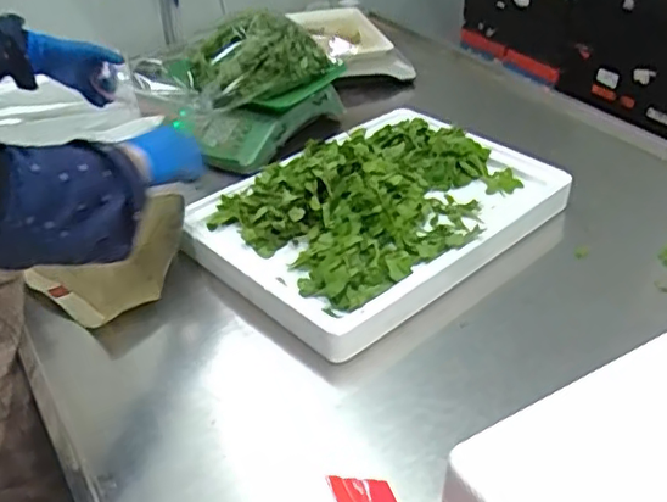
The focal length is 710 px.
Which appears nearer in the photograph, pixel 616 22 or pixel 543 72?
pixel 616 22

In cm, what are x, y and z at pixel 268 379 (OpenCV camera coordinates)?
(-7.8, 15.3, 84.4)

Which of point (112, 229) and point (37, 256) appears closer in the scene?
point (37, 256)

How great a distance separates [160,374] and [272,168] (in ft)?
1.173

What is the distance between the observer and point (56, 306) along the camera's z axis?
3.066ft

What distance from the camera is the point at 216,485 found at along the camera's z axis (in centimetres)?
71.4

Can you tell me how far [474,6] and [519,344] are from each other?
152.4 cm

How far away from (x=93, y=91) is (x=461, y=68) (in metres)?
0.805

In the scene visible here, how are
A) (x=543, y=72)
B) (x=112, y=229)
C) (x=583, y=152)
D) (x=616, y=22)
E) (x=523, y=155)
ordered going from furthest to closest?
(x=543, y=72), (x=616, y=22), (x=583, y=152), (x=523, y=155), (x=112, y=229)

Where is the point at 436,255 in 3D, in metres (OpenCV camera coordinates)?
(0.140, 0.006, 0.961)

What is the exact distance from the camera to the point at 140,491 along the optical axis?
72.4cm

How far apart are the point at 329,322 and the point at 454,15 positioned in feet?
5.092

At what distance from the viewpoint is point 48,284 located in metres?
0.986

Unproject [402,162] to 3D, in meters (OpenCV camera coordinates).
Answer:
(0.113, -0.145, 1.158)

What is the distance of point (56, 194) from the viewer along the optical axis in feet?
2.224

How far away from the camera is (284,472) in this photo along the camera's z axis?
2.378ft

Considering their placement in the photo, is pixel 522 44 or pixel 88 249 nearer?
pixel 88 249

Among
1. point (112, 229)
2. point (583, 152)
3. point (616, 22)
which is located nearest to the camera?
point (112, 229)

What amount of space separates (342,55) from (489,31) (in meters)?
0.902

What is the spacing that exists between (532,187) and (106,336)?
0.674 metres

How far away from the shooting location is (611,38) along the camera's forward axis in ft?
5.715

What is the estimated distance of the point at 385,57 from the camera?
142.4 cm

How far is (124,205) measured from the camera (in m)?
0.773
